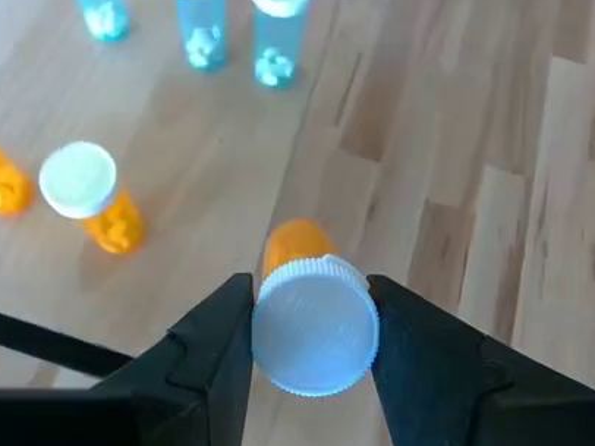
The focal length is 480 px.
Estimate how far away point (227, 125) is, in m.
0.249
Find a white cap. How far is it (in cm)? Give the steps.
Pixel: (307, 319)
Edge pixels: (315, 258), (315, 396)
Size in pixels = 396 - 258 = 138 px
True size ≈ 2.7 cm
Depth = focal length * true size / size in pixels = 480 * 2.7 / 138 = 9.4 cm
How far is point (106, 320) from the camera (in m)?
0.211
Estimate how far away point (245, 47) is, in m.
0.266
